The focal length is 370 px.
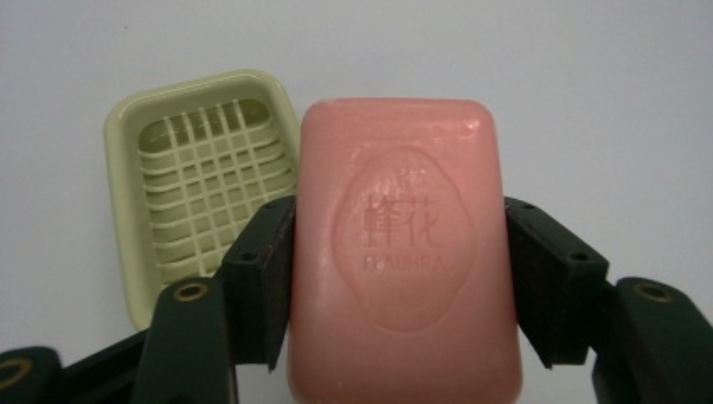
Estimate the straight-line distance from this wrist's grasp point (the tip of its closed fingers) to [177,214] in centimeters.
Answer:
10.6

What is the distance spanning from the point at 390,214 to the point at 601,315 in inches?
1.76

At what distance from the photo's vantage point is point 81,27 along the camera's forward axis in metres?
0.230

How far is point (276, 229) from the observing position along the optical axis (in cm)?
8.0

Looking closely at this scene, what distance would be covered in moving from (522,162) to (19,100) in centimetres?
28.8

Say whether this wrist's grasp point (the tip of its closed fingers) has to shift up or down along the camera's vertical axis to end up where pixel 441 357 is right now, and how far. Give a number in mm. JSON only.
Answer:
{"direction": "down", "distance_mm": 25}

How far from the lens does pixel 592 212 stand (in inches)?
7.87

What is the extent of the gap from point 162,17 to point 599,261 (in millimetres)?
278

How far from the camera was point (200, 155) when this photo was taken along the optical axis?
18.1 centimetres

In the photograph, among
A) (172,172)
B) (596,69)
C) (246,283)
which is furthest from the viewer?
(596,69)

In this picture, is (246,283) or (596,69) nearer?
(246,283)

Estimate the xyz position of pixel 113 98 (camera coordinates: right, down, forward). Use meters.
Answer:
(-0.141, -0.060, 0.209)

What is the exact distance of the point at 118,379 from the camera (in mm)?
62

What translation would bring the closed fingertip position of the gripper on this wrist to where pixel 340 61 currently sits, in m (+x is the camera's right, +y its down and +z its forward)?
(-0.020, -0.098, 0.121)

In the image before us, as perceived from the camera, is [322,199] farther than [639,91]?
No

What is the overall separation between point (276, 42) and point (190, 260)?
5.98 inches

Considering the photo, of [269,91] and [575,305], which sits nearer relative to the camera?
[575,305]

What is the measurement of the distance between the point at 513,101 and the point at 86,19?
27.9cm

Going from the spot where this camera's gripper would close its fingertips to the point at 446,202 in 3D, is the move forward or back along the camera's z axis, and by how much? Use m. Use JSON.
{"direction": "back", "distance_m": 0.031}

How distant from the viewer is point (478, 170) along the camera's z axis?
0.086 meters

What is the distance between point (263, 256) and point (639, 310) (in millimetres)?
66

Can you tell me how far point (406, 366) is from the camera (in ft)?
0.245

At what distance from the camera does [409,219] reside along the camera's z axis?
0.081m

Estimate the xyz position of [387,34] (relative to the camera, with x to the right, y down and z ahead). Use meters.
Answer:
(0.021, -0.114, 0.247)

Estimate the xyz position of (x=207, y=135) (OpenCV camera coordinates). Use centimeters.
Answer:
(-7.6, -3.4, 18.6)

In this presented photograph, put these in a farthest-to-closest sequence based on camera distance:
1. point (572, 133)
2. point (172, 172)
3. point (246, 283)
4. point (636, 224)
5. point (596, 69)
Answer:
point (596, 69) > point (572, 133) > point (636, 224) > point (172, 172) > point (246, 283)

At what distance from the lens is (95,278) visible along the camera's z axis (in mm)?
167
